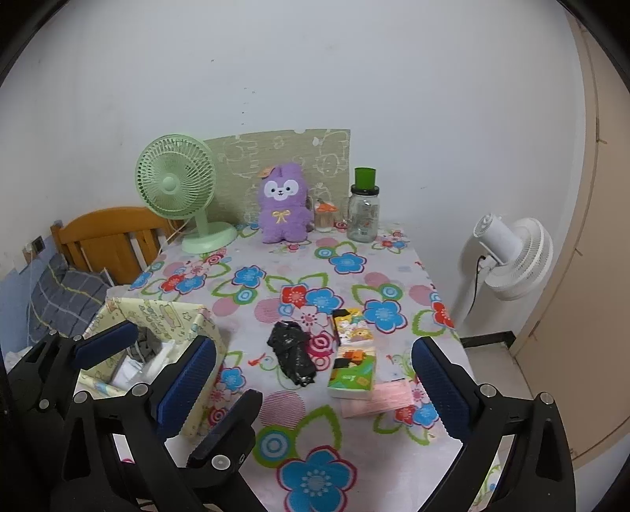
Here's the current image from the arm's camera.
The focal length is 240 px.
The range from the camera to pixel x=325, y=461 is 21 cm.
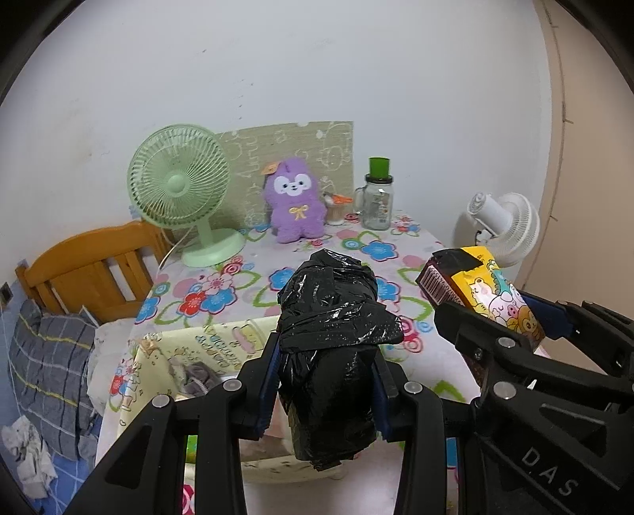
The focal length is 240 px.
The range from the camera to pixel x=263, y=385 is 8 cm.
